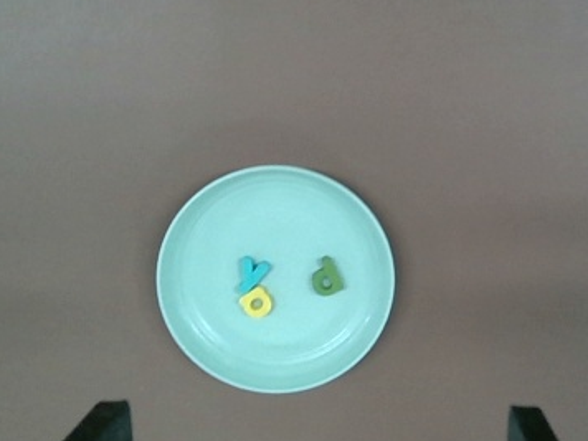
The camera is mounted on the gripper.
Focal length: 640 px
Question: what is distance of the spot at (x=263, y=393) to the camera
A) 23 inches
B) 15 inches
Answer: A)

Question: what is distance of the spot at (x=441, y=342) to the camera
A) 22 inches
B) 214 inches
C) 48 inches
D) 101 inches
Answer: A)

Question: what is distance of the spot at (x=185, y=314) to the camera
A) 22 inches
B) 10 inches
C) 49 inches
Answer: A)

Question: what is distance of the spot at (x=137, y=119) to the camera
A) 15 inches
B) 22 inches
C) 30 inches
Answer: B)

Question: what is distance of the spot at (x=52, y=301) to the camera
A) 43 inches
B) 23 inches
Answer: B)

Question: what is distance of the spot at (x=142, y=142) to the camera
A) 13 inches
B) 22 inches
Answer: B)

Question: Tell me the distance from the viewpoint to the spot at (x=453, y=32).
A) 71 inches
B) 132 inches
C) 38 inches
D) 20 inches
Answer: D)

